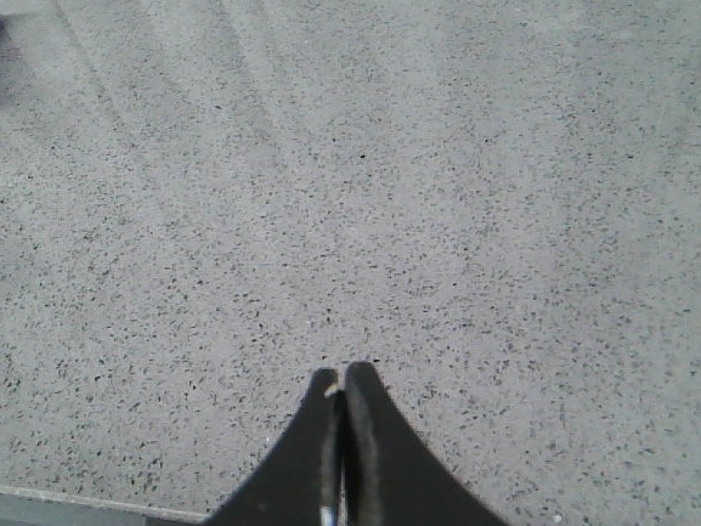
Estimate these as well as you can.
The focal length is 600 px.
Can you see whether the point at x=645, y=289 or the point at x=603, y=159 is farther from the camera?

point at x=603, y=159

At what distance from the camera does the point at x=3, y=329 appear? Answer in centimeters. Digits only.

31.2

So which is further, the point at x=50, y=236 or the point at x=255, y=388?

point at x=50, y=236

